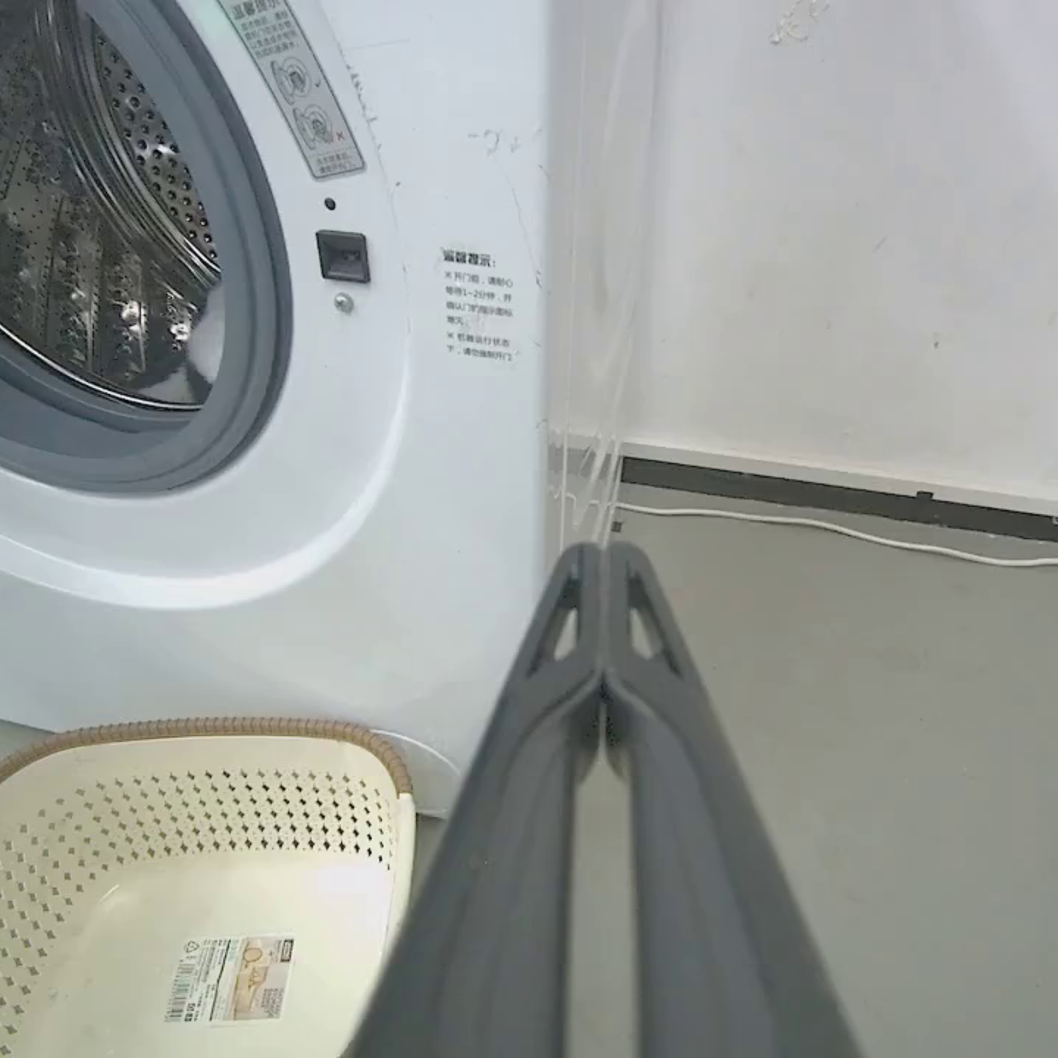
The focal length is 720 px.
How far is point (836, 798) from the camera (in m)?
0.648
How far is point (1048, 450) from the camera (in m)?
0.860
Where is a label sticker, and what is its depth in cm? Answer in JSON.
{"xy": [232, 967], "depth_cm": 51.1}
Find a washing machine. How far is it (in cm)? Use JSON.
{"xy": [149, 276], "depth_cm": 63.2}
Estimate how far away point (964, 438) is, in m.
0.868
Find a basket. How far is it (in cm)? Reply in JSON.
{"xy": [168, 898], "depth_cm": 54.6}
